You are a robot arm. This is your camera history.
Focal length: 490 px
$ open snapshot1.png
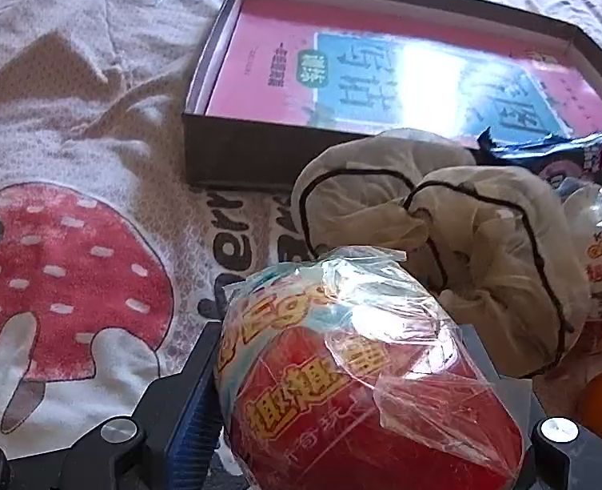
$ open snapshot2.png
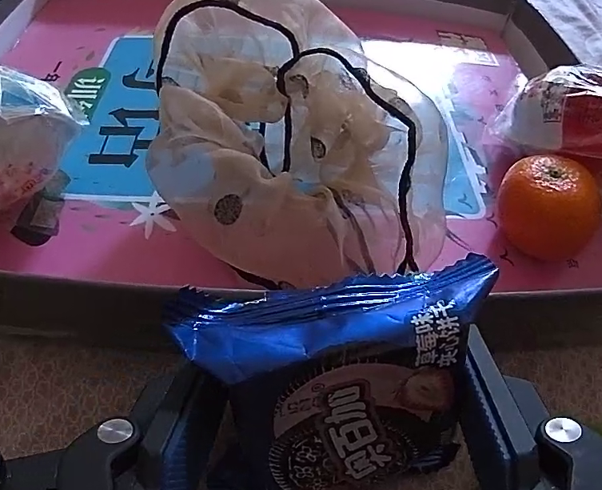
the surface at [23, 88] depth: 5 inches.
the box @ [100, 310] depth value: 5 inches.
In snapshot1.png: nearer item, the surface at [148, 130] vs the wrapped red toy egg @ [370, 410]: The wrapped red toy egg @ [370, 410].
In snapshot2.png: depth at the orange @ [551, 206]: 6 inches.
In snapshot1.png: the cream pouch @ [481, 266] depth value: 6 inches.
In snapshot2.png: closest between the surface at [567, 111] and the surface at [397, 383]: The surface at [397, 383].
